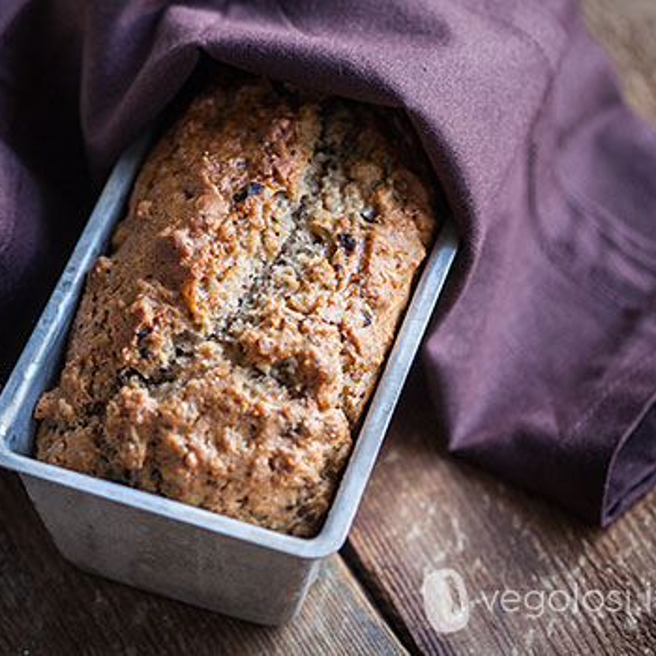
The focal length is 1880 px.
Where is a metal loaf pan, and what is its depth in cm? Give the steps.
Location: (158, 520)
Endpoints: (0, 396), (349, 523)
Size in pixels = sqrt((349 - 0)**2 + (523 - 396)**2) = 371 px
Actual size ~ 11.0 cm
Depth = focal length * actual size / size in pixels = 1880 * 11.0 / 371 = 55.7 cm
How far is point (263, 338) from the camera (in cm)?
54.6
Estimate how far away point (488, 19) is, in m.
0.60
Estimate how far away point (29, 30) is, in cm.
64.7
